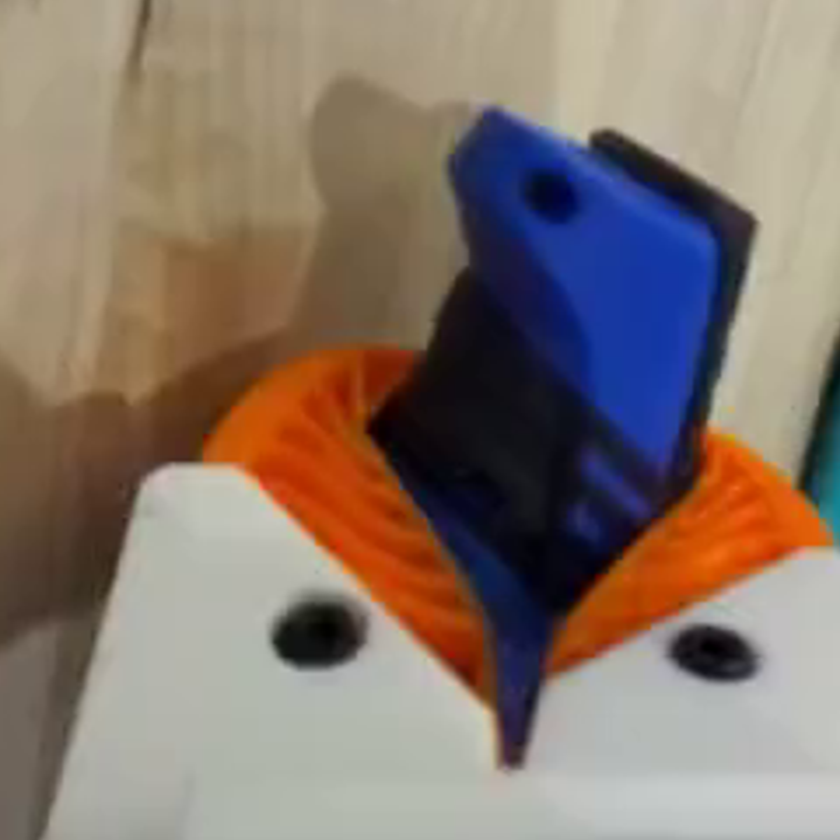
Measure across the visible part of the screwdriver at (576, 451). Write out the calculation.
Physical span ≈ 4.3 cm
Edge pixels: (394, 395), (692, 487)
Span in the image = √((692 - 394)² + (487 - 395)²) = 312 px
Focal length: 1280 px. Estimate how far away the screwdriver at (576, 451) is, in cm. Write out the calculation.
Distance = focal length · physical span / span in the image = 1280 · 4.3 / 312 = 17.6 cm
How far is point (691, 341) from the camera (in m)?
0.17
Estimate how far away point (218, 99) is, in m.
0.18
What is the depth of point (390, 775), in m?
0.12
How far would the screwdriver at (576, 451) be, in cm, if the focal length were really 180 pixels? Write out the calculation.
Distance = focal length · physical span / span in the image = 180 · 4.3 / 312 = 2.5 cm
